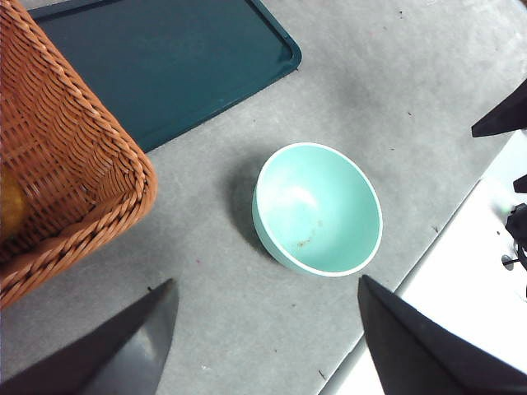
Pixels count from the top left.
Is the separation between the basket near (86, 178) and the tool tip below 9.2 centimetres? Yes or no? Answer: No.
